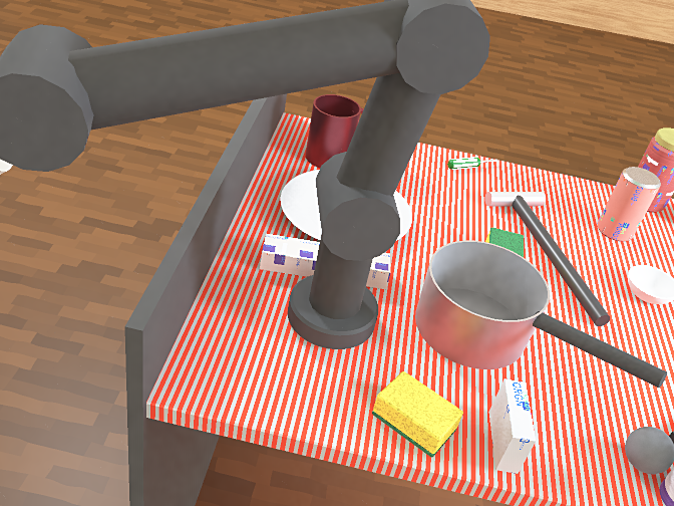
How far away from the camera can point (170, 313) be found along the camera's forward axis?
0.872m

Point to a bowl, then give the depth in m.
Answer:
(652, 284), 1.204 m

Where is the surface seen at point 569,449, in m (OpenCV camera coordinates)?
(0.293, 0.247, 0.909)

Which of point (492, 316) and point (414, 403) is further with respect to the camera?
point (492, 316)

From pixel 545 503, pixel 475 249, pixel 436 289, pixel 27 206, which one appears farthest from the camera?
pixel 27 206

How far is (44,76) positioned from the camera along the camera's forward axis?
1.940 ft

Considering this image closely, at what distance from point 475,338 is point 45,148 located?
58.9 cm

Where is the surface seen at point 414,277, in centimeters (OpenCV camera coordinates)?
(12.2, 3.9, 112.4)

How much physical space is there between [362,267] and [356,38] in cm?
31.9

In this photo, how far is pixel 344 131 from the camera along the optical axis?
1281 millimetres

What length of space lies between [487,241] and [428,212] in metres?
0.134

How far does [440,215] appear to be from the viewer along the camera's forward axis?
4.176ft

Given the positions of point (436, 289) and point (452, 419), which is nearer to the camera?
point (452, 419)

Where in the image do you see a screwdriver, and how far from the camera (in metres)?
(466, 163), 1.403 metres

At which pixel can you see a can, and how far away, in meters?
[628, 204], 1.252 meters

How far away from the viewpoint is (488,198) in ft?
4.315

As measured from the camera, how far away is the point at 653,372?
865 mm

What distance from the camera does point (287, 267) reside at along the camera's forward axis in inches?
42.22

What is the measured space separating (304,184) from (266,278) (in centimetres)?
25.1

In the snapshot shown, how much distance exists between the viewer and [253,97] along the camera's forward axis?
0.704 metres
